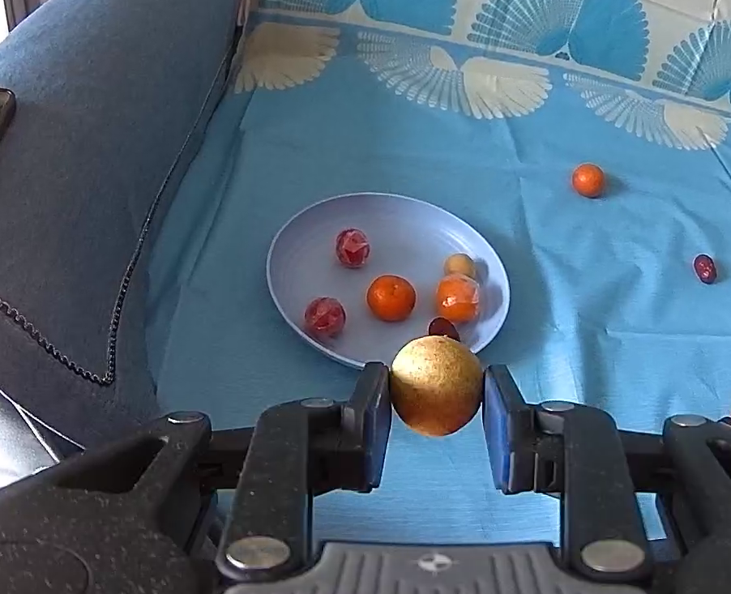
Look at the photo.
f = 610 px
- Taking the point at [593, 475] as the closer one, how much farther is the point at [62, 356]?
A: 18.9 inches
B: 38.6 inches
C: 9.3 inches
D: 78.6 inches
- C
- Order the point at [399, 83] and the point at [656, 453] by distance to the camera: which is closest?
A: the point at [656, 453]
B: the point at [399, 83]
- A
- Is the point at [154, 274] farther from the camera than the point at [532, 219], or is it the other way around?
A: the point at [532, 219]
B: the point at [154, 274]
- A
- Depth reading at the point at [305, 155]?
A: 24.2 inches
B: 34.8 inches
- A
